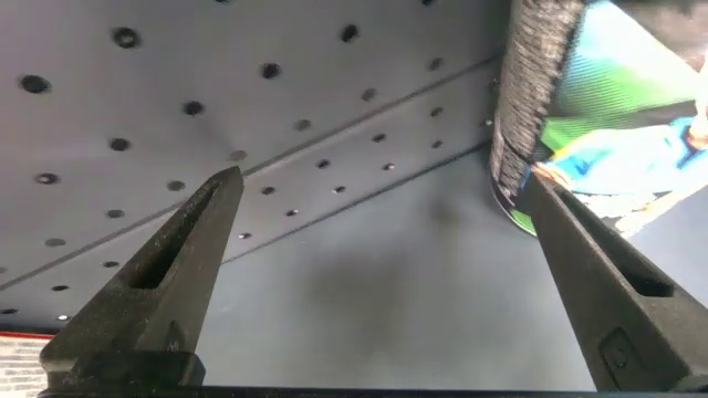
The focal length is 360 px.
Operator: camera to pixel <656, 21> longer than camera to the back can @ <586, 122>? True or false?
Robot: false
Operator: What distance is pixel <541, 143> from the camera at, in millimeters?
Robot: 110 millimeters
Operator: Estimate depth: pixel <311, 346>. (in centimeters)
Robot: 15.9 centimeters
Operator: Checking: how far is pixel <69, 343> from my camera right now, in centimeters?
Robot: 6.5 centimeters
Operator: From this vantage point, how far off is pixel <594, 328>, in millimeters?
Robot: 87 millimeters
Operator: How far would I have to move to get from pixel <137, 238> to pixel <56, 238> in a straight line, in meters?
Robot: 0.026 meters
